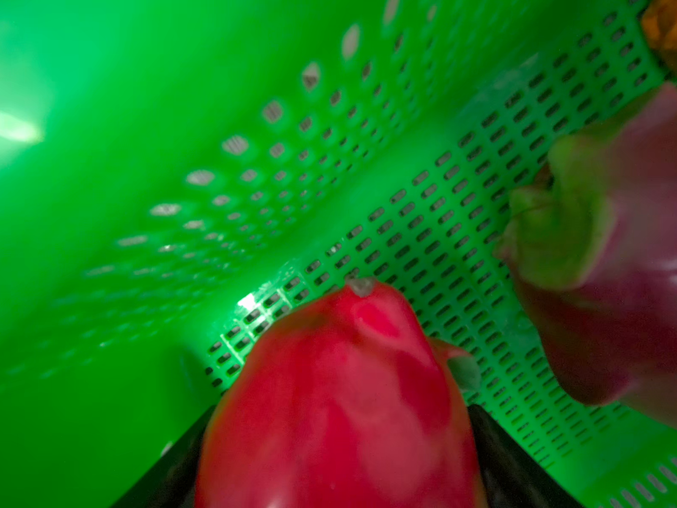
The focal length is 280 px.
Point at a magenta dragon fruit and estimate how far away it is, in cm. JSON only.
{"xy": [338, 396], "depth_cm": 6.3}
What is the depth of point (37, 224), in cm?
4.0
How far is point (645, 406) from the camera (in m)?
0.075
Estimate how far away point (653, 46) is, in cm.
10.7
